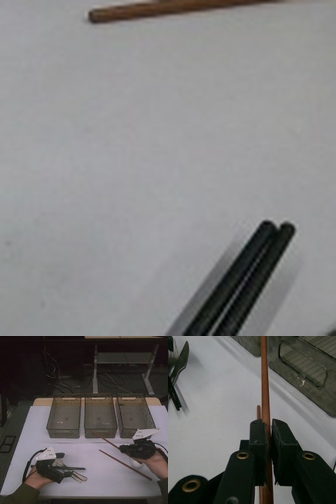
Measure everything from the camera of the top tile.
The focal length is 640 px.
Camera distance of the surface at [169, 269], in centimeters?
17
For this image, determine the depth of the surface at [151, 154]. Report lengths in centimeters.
20
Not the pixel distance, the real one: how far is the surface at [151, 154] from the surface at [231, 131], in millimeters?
31
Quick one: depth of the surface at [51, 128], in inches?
8
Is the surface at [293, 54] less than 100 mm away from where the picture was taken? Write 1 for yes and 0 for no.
0
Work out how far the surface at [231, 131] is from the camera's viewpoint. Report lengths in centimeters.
22
